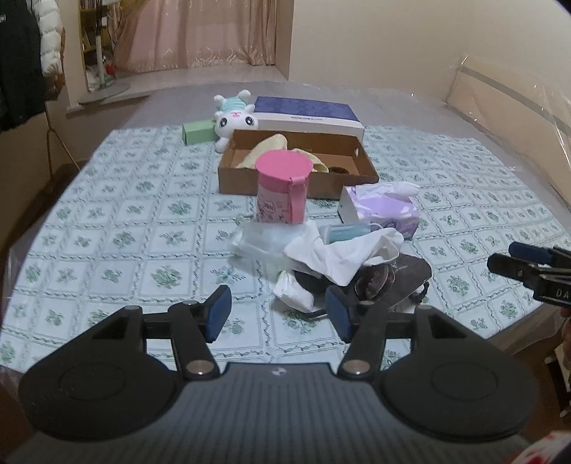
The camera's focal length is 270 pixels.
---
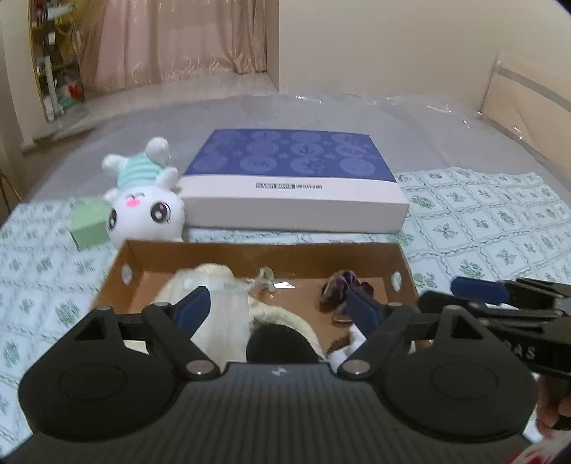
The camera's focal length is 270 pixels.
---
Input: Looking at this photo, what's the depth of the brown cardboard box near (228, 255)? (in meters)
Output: 0.304
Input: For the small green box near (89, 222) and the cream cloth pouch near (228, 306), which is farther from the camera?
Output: small green box
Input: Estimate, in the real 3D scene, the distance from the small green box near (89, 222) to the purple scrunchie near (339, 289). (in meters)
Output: 0.388
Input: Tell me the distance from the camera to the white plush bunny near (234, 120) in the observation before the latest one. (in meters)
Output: 0.684
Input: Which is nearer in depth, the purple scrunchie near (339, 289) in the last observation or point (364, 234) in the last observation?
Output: purple scrunchie near (339, 289) in the last observation
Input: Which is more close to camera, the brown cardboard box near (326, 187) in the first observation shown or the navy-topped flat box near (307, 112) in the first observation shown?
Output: brown cardboard box
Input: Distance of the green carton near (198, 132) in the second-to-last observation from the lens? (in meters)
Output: 0.724
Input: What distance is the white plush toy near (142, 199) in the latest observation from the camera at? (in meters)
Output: 0.321
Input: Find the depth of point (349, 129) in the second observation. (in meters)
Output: 0.705
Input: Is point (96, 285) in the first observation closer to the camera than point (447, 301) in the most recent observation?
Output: no
